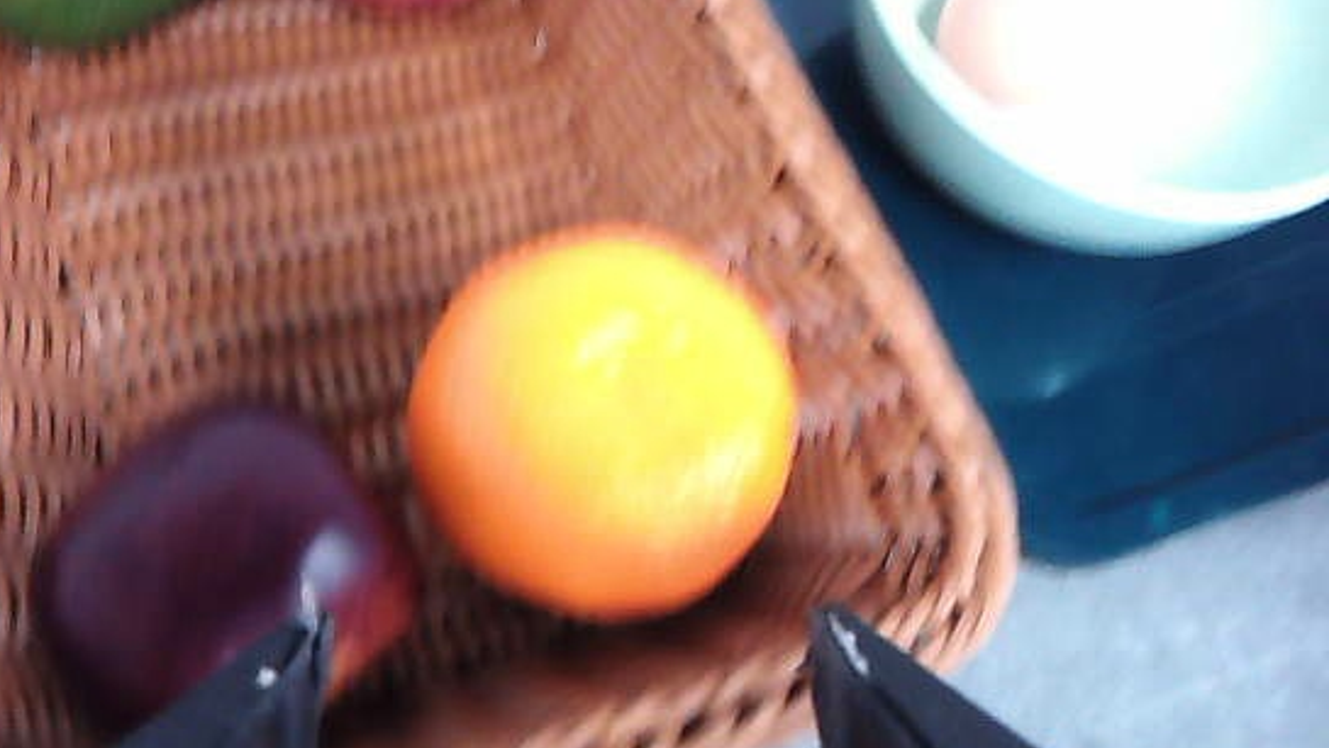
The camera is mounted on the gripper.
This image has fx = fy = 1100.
Query: If the camera pans left, does the basket at x=64, y=249 leave the frame earlier or later than whatever is at the centre right now?
Result: later
Query: To back away from the basket at x=64, y=249, should the gripper move toward the left or right side of the image?
Result: right
